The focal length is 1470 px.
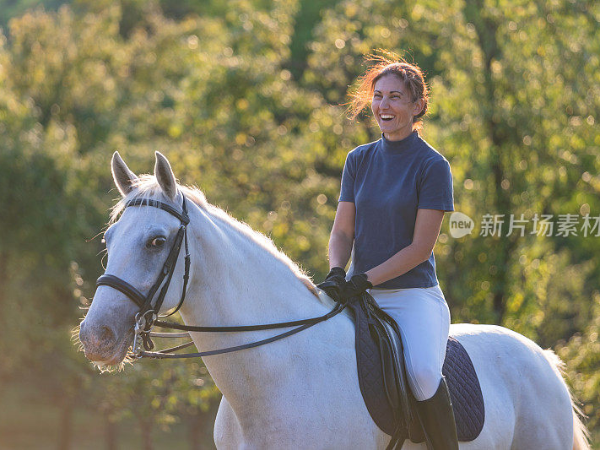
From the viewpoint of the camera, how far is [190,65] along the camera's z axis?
113 ft

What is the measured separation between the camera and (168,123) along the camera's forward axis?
144 feet

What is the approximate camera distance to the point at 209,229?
7261 mm

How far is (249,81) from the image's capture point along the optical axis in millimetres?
32968

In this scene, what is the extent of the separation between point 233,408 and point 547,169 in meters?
19.7

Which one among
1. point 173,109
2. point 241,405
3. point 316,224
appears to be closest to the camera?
point 241,405

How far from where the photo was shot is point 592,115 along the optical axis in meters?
25.9

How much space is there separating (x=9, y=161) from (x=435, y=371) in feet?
81.8

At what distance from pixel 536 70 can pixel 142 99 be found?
109 ft

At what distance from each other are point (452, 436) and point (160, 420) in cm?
1680

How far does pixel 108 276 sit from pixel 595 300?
914 inches

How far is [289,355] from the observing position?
7.46 metres

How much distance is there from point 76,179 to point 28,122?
181 cm

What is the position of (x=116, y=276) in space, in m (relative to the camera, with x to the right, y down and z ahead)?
(-0.82, 0.23, 6.55)

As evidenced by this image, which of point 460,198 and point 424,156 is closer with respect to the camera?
point 424,156

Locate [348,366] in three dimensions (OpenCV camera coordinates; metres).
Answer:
(0.25, 0.74, 7.67)

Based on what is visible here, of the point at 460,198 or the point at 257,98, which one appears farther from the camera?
the point at 257,98

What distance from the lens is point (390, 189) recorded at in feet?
27.3

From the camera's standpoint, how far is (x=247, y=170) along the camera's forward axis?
34.9 m

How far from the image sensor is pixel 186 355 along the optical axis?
23.5 ft

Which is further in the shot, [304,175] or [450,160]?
[304,175]

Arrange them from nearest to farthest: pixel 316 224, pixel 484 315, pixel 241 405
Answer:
pixel 241 405, pixel 484 315, pixel 316 224

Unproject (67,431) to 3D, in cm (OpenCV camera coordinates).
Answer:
(-608, 538, 3831)
